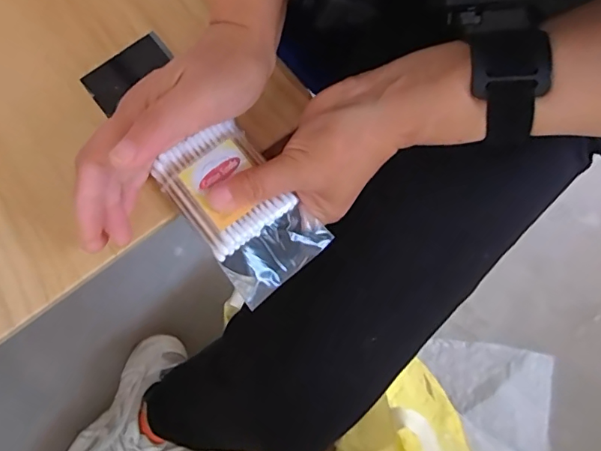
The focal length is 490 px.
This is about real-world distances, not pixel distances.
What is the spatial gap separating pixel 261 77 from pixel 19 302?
0.610ft

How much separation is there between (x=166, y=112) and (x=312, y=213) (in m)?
0.112

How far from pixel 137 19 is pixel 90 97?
2.56 inches

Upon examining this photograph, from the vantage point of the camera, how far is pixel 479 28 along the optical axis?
262mm

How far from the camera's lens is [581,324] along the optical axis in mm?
906

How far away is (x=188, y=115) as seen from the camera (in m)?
0.225

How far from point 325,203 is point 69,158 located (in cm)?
16.2

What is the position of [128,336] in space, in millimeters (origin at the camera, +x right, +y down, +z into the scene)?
(-285, 177, 792)

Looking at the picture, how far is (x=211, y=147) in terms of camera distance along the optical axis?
286mm

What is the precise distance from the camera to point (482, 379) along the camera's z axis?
33.08 inches

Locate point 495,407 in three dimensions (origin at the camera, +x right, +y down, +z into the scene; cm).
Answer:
(29.3, 27.2, 82.2)

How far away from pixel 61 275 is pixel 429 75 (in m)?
0.234

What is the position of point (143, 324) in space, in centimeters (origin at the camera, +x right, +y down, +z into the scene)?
(-26.3, 15.9, 79.9)

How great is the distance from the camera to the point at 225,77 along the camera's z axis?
0.759 feet

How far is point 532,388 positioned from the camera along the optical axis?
83.6 cm

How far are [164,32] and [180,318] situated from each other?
57.5 cm

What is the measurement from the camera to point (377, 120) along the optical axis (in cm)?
25.8

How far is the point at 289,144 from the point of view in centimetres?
27.2
